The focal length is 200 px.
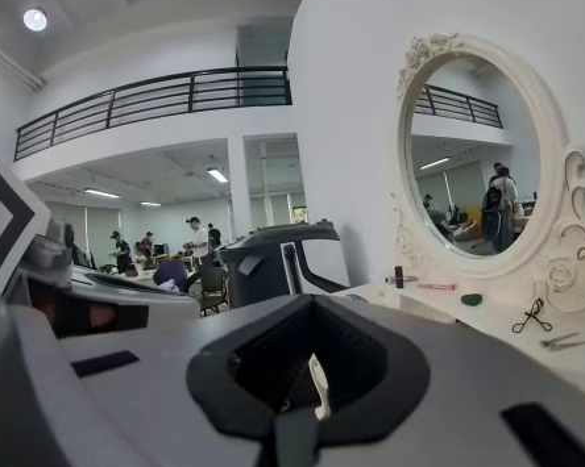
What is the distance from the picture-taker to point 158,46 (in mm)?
2376

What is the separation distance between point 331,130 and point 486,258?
1.221 m

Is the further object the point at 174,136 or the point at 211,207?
the point at 211,207

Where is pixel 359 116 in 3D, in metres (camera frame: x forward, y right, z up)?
(0.836, 0.322, 0.568)

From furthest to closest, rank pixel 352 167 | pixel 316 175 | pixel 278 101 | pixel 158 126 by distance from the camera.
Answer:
pixel 278 101 > pixel 158 126 > pixel 316 175 > pixel 352 167

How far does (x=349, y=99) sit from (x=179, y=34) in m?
4.079

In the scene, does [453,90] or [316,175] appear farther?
[316,175]

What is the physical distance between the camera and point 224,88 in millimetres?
2573

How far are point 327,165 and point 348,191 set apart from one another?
0.450 metres

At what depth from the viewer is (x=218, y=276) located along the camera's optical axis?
228.5 cm

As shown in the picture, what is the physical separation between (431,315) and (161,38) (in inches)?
200.63

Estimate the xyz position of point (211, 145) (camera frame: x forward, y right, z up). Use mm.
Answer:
(2716, -1236, 1278)

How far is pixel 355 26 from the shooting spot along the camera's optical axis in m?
0.626

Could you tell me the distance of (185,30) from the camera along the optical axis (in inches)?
92.25

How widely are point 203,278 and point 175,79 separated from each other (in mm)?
3090

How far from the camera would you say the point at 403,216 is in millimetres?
662

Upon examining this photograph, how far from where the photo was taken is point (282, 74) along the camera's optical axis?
2.684 metres

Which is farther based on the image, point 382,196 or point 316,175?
point 316,175

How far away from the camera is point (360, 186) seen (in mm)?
989

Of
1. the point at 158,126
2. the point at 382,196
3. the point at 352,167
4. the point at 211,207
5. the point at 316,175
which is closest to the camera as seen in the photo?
the point at 382,196

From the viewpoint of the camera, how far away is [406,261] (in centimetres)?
68.0

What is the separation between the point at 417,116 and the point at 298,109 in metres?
2.181

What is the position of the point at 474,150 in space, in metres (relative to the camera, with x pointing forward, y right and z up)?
(0.361, 0.464, 0.196)
